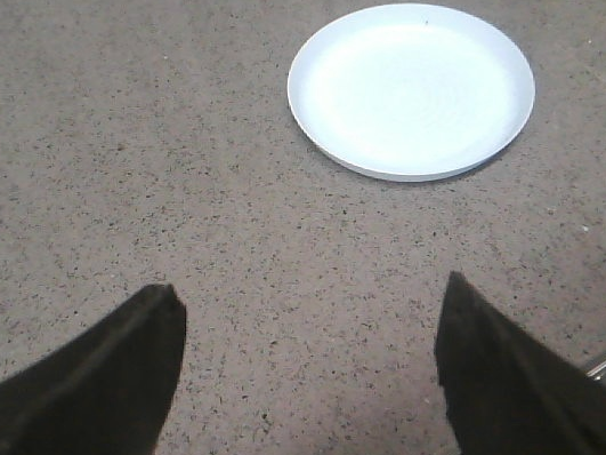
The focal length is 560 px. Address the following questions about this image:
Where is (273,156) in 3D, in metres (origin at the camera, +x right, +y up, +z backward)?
(-0.022, 0.053, -0.413)

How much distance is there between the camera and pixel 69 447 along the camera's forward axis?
0.255ft

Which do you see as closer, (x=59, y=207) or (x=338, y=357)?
(x=338, y=357)

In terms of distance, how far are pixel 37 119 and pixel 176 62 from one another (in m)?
0.122

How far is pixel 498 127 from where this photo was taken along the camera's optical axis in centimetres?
40.0

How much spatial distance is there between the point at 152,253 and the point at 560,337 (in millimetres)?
258

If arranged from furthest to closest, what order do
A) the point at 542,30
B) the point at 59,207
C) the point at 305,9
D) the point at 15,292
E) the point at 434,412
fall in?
the point at 305,9
the point at 542,30
the point at 59,207
the point at 15,292
the point at 434,412

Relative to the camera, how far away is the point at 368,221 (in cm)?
37.5

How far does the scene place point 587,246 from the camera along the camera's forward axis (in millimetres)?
352

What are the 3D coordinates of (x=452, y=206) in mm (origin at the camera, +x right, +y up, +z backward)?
(101, 14, -376)

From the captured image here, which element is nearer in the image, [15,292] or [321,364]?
[321,364]

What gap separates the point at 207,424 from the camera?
0.314 meters

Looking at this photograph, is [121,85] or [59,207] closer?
[59,207]

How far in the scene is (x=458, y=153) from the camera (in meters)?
0.394

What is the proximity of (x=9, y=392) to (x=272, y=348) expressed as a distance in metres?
0.264

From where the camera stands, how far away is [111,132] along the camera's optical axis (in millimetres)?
442

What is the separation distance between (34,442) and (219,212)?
0.323 meters

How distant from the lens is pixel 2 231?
0.397m

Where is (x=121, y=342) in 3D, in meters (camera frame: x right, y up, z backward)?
(-0.029, -0.018, -0.091)

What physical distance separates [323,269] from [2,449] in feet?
0.977

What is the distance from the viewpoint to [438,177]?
376 millimetres

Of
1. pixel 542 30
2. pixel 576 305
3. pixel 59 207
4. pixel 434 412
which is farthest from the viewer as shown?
pixel 542 30

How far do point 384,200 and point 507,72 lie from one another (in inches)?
5.94
